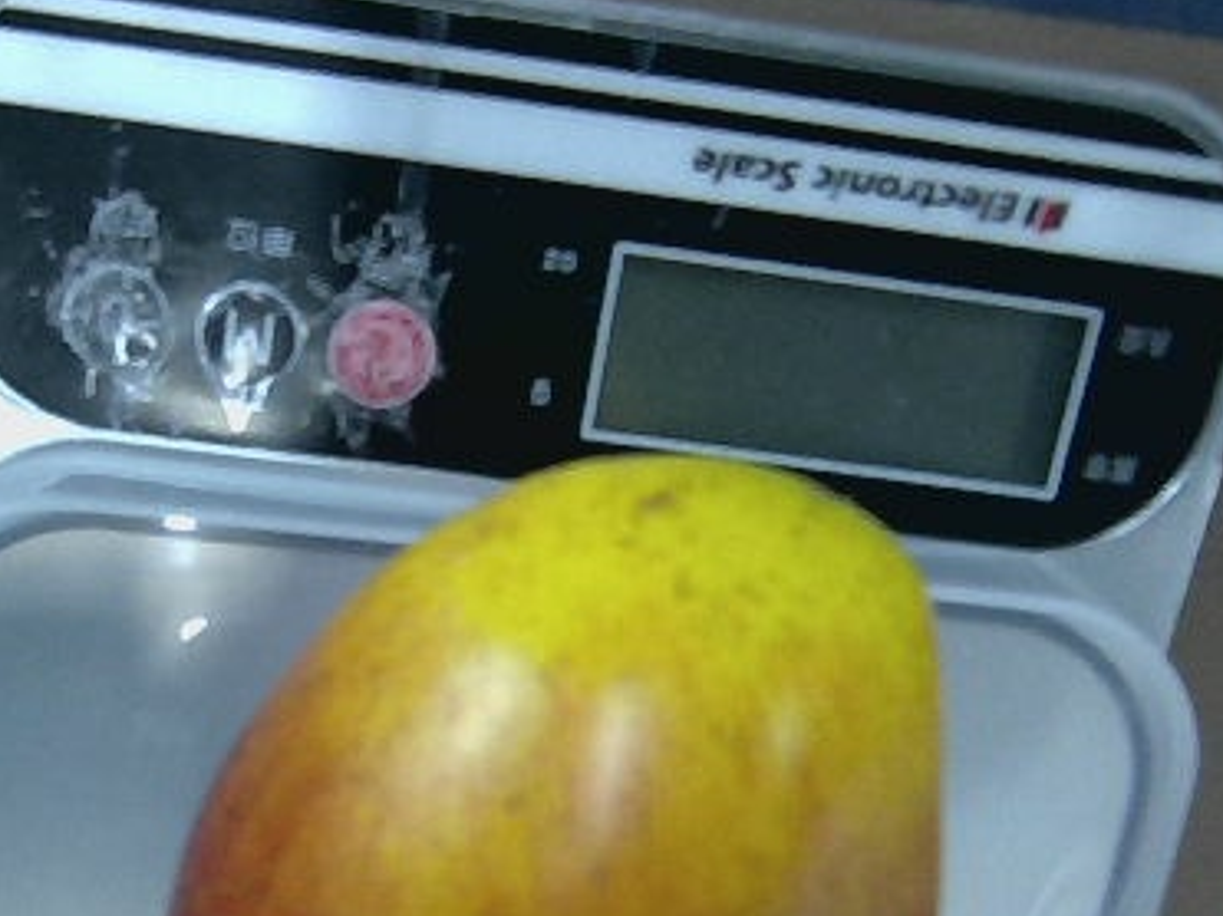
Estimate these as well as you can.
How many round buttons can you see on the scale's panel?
There are three round buttons on the panel.
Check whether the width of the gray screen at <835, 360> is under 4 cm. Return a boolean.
True
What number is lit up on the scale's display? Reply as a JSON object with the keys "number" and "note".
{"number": null, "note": "The display is blank, so no number is showing."}
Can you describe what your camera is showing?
A yellow and reddish-orange mango rests on the tray of an electronic scale, which appears upside down with its black control panel and screen beyond the fruit.
